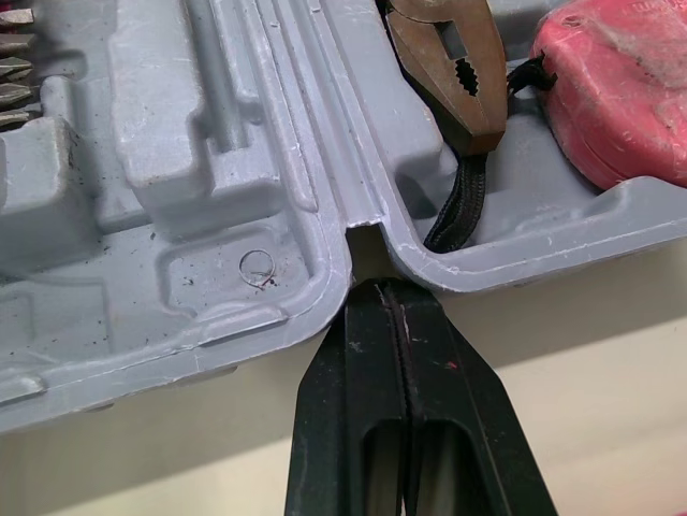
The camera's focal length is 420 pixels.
camera range to the surface at (254, 472): 9 cm.
more remote of the surface at (326, 393) and the surface at (111, 305): The surface at (111, 305).
camera-to-surface at (482, 240) distance: 10 cm.
lens-to-surface at (220, 81) distance: 11 cm.
